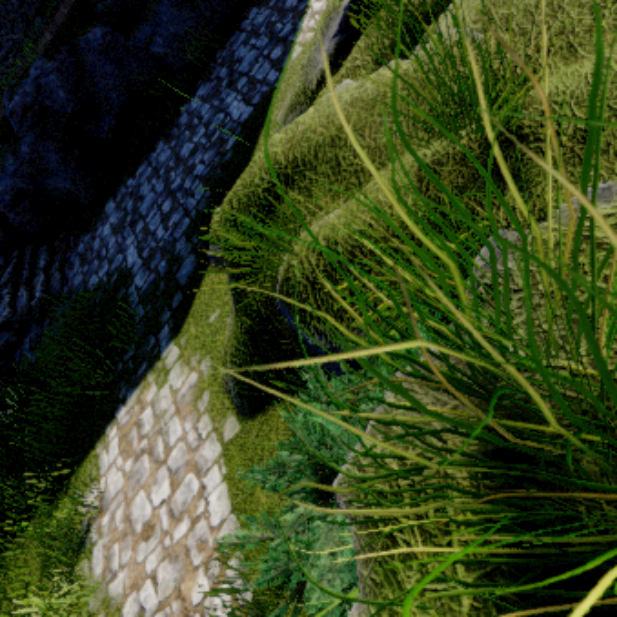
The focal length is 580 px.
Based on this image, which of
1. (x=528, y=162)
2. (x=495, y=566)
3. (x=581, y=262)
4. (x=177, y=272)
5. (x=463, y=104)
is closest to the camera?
(x=495, y=566)

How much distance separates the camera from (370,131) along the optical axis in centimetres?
435

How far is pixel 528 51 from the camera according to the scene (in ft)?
12.8

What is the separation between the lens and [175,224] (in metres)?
8.58

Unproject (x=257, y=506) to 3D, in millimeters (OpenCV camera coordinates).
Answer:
(-388, 1489, 4225)

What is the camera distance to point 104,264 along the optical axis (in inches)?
391

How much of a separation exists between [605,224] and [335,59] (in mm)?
6566

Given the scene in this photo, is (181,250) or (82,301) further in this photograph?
(82,301)

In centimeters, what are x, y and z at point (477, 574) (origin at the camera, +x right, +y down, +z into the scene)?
(35, 55, 119)

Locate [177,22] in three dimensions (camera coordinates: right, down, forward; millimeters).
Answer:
(-2422, -5148, 10869)

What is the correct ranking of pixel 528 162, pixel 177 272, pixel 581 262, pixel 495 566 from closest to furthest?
pixel 495 566 < pixel 581 262 < pixel 528 162 < pixel 177 272

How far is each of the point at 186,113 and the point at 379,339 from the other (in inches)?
392

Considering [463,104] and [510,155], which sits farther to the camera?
[463,104]

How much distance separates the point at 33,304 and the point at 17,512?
427 cm

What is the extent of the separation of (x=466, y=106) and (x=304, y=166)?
4.69 ft

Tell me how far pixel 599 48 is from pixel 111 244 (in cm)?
1015

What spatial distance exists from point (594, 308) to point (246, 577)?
3.35 meters

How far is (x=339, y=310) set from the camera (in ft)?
12.8

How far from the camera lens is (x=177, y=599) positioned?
4.34 metres

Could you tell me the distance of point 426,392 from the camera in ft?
4.93

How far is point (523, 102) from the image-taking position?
344 centimetres

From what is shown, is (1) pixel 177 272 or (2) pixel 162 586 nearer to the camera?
(2) pixel 162 586

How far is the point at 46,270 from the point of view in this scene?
452 inches
